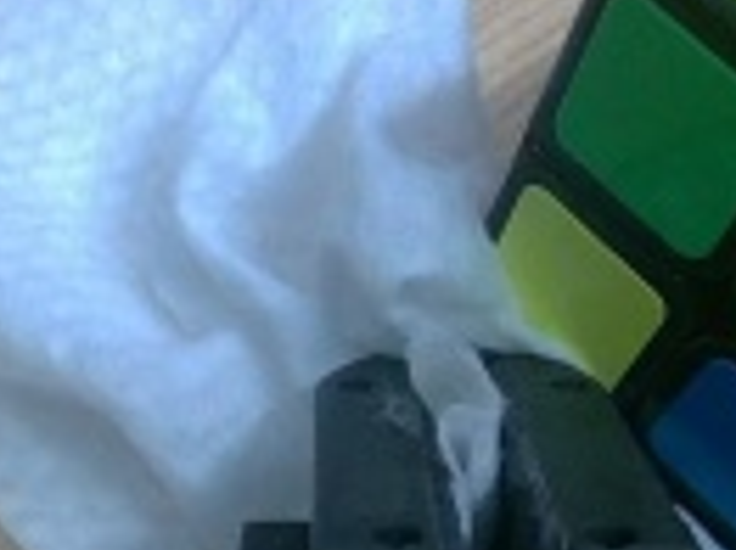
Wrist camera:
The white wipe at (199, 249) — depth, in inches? 4.0 inches
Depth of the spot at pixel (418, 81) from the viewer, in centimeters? 11.0 centimeters
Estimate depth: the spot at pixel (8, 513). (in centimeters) 10.0 centimeters
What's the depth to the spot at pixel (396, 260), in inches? 3.8 inches
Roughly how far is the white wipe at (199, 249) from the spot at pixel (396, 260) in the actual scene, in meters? 0.017 meters
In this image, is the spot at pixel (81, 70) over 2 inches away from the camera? Yes
